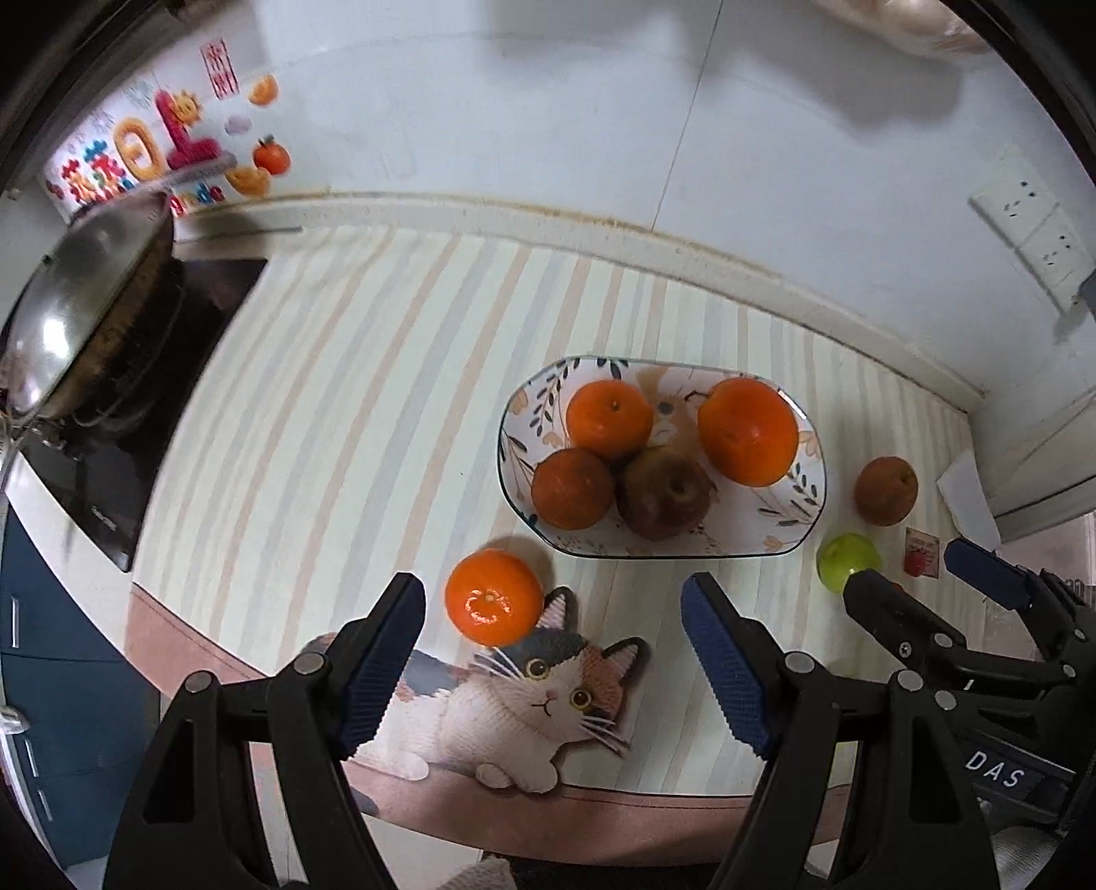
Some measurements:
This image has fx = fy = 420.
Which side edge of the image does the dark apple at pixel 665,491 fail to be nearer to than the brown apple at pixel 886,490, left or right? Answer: Right
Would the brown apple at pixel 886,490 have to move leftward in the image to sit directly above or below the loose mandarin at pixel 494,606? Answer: Yes
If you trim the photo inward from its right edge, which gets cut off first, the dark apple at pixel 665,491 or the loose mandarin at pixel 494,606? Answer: The dark apple
